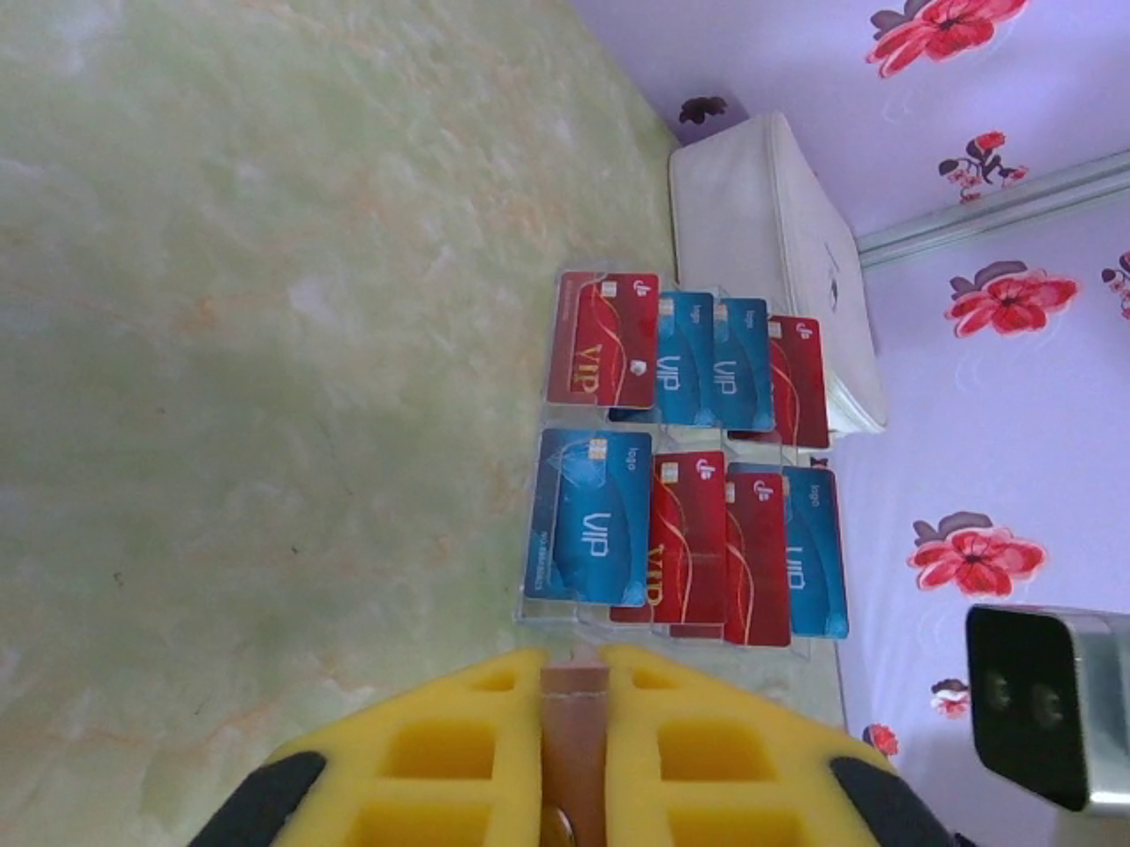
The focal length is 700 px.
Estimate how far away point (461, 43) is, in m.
0.36
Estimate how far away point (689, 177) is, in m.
0.56
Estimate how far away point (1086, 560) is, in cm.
65.5
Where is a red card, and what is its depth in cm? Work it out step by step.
Position in the image: (754, 494)
Edge pixels: (757, 473), (757, 644)
Apparent span = 644 − 473 = 171 px
Physical span ≈ 8.4 cm
Depth = focal length × physical span ÷ apparent span = 700 × 8.4 ÷ 171 = 34.4 cm
